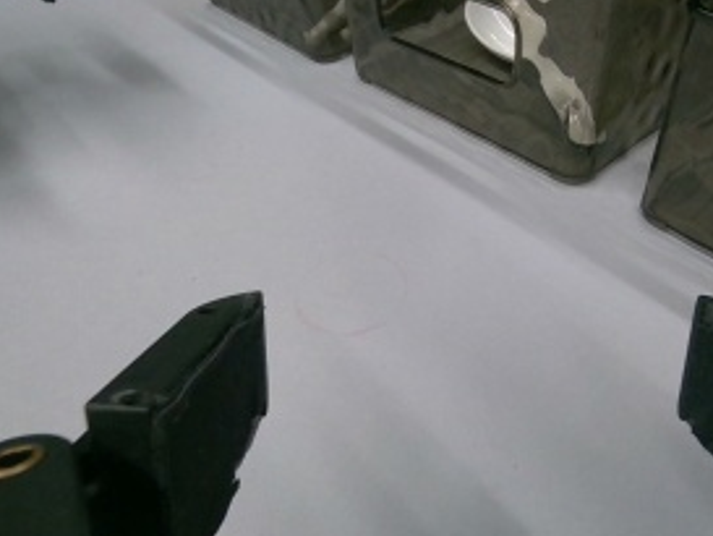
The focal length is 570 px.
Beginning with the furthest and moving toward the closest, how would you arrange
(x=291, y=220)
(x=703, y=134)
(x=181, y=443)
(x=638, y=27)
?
(x=291, y=220) > (x=638, y=27) > (x=703, y=134) > (x=181, y=443)

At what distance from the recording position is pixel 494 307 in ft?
0.606

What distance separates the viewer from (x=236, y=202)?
0.817 feet

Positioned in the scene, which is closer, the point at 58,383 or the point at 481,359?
the point at 481,359

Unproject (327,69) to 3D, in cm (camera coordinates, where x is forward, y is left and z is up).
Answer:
(32.6, 1.5, 11.2)

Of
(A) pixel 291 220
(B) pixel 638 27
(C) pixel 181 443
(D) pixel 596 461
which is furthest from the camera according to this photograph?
(A) pixel 291 220

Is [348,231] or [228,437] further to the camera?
[348,231]

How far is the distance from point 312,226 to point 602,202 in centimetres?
11.4

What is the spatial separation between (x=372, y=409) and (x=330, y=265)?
0.064 m

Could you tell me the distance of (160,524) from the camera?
0.215 ft

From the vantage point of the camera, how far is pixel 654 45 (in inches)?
7.83

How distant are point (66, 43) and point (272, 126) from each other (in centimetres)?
20.8

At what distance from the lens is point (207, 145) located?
287 mm

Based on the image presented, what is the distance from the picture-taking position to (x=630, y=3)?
0.579 feet

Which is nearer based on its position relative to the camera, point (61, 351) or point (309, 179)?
point (61, 351)

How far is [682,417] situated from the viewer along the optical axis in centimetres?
9.2

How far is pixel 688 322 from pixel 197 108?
259 millimetres

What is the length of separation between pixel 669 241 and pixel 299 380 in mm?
138

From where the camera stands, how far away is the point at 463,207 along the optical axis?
22.3 cm

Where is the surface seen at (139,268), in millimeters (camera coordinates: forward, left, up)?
(228, 82, 0)

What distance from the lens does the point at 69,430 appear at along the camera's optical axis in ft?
0.587

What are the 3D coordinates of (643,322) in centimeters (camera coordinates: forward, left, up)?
(17.0, -9.1, -1.7)
